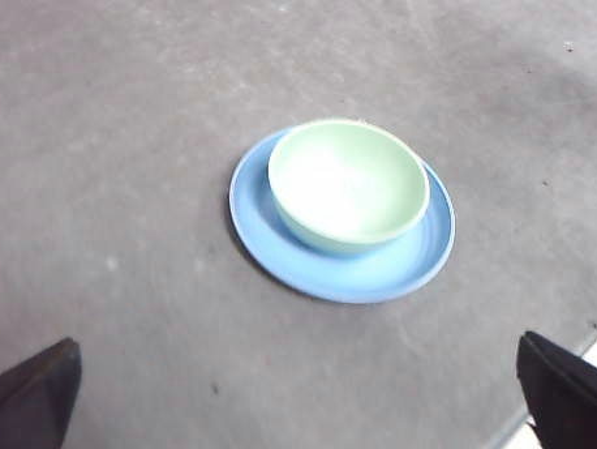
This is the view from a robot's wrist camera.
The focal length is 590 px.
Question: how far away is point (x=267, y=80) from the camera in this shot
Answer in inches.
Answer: Maybe 25 inches.

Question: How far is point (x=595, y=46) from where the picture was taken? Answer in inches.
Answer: The camera is 30 inches from point (x=595, y=46).

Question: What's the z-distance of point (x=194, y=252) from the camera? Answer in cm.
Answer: The depth is 49 centimeters.

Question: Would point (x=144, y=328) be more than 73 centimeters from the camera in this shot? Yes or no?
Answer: No

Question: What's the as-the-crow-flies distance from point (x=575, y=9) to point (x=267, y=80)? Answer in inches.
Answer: I'd say 19 inches.

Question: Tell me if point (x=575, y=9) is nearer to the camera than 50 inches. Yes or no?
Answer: Yes

